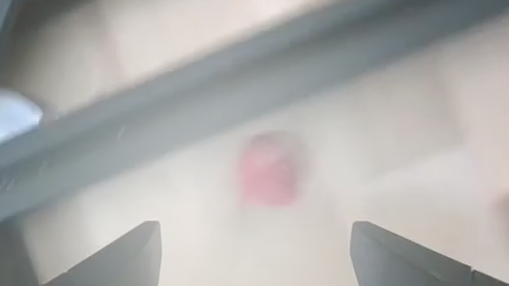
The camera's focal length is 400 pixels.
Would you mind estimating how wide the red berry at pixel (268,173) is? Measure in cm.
about 1.9 centimetres
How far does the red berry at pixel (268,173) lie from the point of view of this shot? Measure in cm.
about 11.5 centimetres
